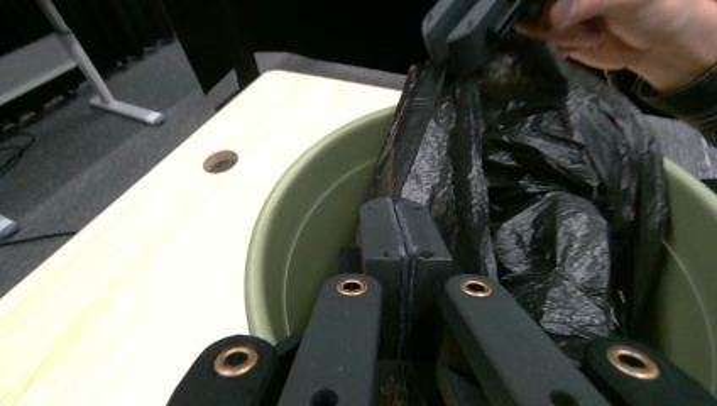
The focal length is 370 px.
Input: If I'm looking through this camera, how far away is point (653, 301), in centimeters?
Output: 18 cm
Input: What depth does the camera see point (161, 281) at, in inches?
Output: 15 in
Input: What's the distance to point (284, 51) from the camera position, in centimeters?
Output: 167 cm
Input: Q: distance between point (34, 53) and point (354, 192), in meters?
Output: 2.09 m
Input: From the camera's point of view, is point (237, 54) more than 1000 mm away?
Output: yes
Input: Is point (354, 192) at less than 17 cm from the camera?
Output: no
